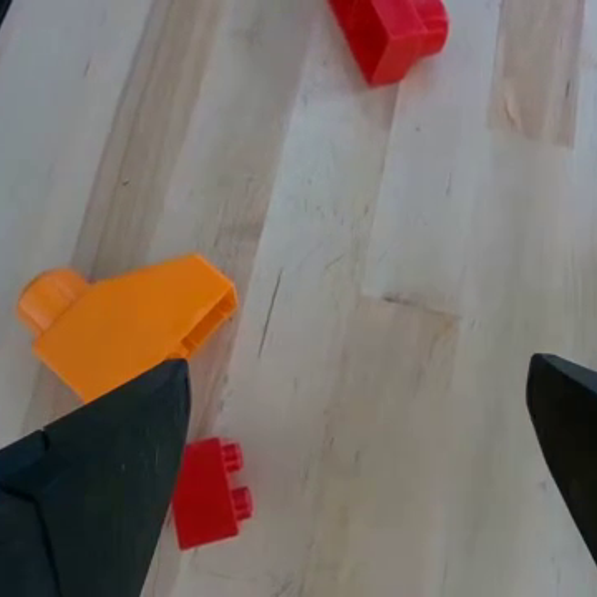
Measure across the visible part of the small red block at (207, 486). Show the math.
Physical span ≈ 3.2 cm
Opposite edges: (197, 441), (219, 540)
Apparent span = √((219 − 197)² + (540 − 441)²) = 101 px
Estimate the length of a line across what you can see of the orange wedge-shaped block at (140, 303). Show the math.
Physical span ≈ 6.7 cm
Opposite edges: (36, 350), (216, 270)
Apparent span = √((216 − 36)² + (350 − 270)²) = 197 px
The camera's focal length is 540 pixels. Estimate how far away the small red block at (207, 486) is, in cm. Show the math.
Depth = focal length × physical span ÷ apparent span = 540 × 3.2 ÷ 101 = 17.1 cm
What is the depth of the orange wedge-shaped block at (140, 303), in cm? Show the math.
Depth = focal length × physical span ÷ apparent span = 540 × 6.7 ÷ 197 = 18.4 cm
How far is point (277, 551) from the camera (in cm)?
20.1
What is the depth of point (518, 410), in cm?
22.2
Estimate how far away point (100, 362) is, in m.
0.18
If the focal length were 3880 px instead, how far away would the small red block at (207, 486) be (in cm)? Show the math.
Depth = focal length × physical span ÷ apparent span = 3880 × 3.2 ÷ 101 = 122.9 cm
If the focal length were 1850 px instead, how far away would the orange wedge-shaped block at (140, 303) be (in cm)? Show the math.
Depth = focal length × physical span ÷ apparent span = 1850 × 6.7 ÷ 197 = 62.9 cm
